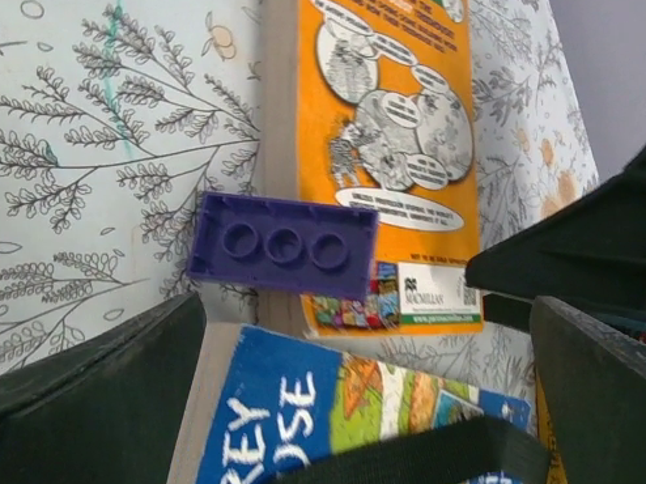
Is the blue book seen at (336, 428) on the gripper's right or left side? Reply in plain English.
Answer:
With respect to the fingers, the blue book seen at (336, 428) is located on the left.
sideways move needed to align with the purple brick seen at (281, 245), in mm? Reply in plain English.
Answer:
Centering the tool tip on the purple brick seen at (281, 245) calls for a sideways translation of 29 mm to the left.
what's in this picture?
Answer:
a purple toy brick lies upside down by an orange book, with a blue book below it and dark gripper parts around the edges, all on a white leaf-patterned surface.
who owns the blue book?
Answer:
can't tell from the photo
What advance is still needed to bring the fingertips level with the purple brick seen at (281, 245), in mm? Reply in plain English.
Answer:
Along the tool axis, the purple brick seen at (281, 245) sits beyond the tool tip by 43 mm.
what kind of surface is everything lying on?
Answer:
a white surface with a leafy pattern
